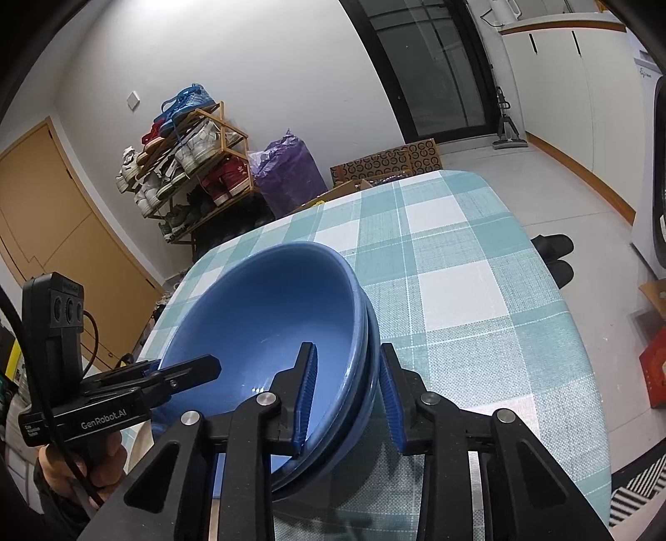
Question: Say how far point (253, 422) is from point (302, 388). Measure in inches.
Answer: roughly 1.0 inches

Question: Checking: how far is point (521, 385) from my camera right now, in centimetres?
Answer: roughly 14.3 centimetres

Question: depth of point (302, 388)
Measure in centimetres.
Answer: roughly 8.9 centimetres

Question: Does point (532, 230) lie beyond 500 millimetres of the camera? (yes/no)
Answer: yes

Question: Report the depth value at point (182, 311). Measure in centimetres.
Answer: roughly 44.4 centimetres

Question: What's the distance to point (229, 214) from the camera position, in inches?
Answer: roughly 48.6 inches

